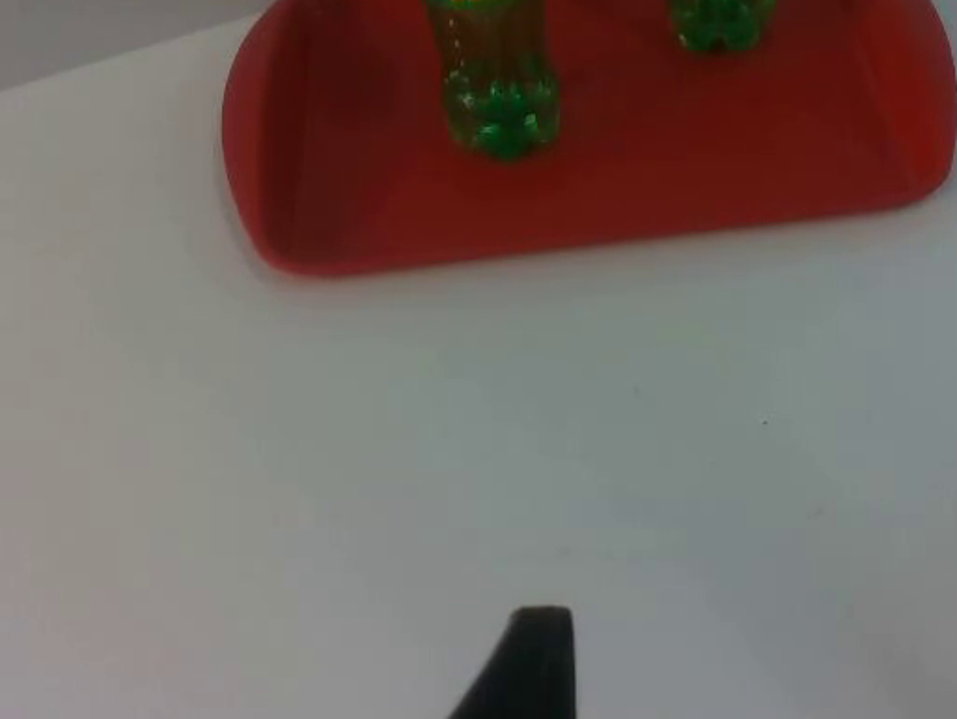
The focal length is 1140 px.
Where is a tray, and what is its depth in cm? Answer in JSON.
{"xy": [616, 146], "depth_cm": 61.6}
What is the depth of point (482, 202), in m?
0.593
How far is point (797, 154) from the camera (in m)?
0.603
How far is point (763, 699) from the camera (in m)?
0.417
